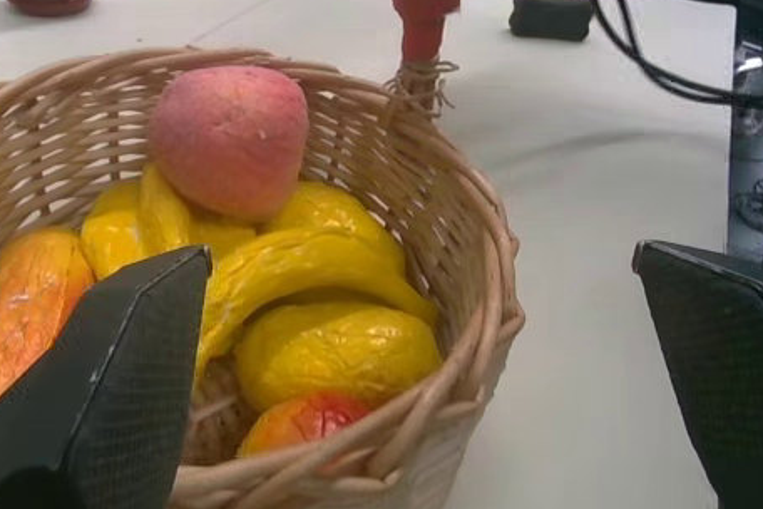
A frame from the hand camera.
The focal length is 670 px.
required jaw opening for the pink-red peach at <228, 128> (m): 0.063
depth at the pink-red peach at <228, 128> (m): 0.242
